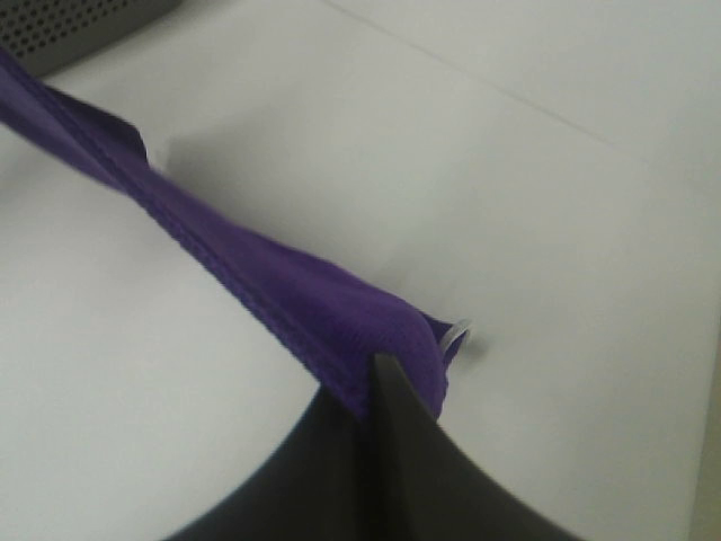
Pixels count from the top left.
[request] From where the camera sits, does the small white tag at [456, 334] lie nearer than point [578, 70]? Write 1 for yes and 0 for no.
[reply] 1
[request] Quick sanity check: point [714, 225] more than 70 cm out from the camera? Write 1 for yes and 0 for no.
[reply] 0
